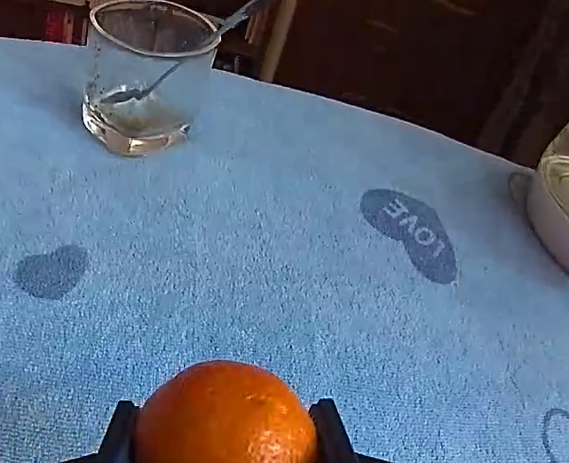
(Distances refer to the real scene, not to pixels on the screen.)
How far do you reckon the spot at <297, 74> is from the spot at <287, 184>? Tell me briefly. Answer: They're about 68 in apart.
quick q: the spot at <297, 74> under 200 in from the cam? Answer: yes
Distance, the spot at <475, 411> to the spot at <349, 349>? Tell me briefly. Answer: ~3 in
Give the depth of the spot at <287, 184> relative to the camera. Tell me briefly. Answer: It's 13 in away.
